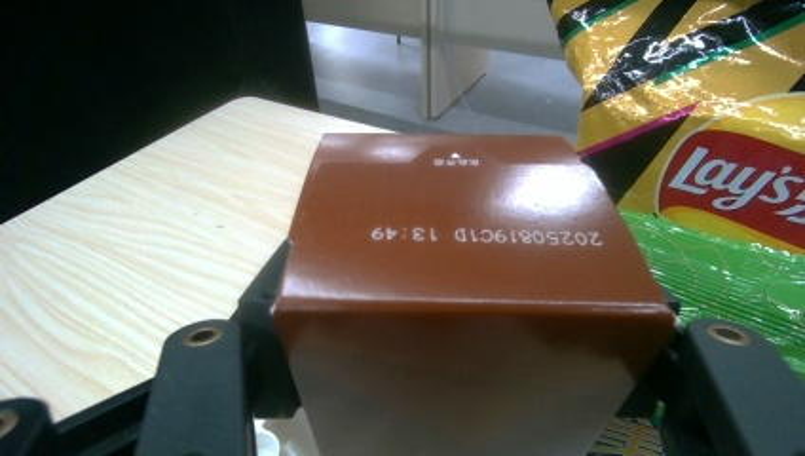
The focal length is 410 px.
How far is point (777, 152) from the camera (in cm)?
11.0
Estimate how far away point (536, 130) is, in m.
1.673
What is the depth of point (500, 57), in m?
2.221
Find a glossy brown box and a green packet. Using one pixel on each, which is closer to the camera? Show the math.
Glossy brown box: pixel (473, 316), depth ≈ 6.3 cm
Green packet: pixel (735, 282), depth ≈ 11.5 cm
Compare the depths: 6.3 < 11.5
Answer: glossy brown box
